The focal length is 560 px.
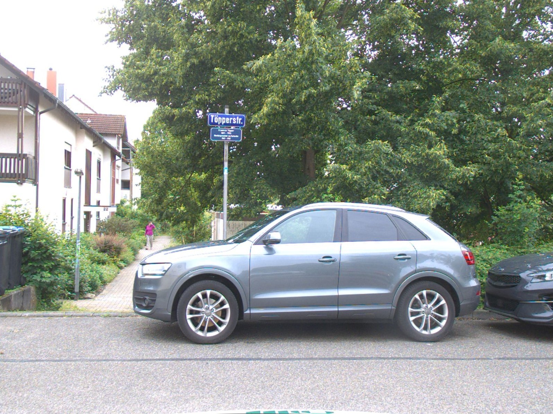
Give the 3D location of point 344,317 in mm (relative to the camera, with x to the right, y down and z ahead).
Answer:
(776, 1209, 6433)

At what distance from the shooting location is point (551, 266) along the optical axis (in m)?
6.93

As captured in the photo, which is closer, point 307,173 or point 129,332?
point 129,332

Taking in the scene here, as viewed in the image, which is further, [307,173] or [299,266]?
[307,173]

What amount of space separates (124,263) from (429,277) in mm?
19222

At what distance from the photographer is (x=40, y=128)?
2316 cm

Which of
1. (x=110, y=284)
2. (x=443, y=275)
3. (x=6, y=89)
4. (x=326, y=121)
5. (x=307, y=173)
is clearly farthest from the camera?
(x=6, y=89)

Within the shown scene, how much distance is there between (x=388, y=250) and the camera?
258 inches

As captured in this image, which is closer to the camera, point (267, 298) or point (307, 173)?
point (267, 298)

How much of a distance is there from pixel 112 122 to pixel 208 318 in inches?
1673

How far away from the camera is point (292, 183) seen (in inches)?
499

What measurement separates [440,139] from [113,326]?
7091mm

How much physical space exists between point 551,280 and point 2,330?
269 inches

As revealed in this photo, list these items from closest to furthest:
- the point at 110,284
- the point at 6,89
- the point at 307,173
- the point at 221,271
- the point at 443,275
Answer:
the point at 221,271, the point at 443,275, the point at 307,173, the point at 110,284, the point at 6,89

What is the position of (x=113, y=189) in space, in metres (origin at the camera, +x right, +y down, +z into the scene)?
(-12.86, -1.35, 43.67)

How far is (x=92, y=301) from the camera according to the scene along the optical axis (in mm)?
15927

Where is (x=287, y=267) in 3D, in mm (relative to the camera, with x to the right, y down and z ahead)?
(127, 654, 6375)

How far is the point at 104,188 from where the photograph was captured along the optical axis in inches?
1672

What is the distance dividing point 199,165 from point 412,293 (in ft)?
29.9

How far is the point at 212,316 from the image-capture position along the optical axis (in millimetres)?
6212

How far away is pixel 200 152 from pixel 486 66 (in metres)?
6.71

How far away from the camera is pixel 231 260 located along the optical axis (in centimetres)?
626

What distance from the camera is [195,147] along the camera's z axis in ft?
45.4
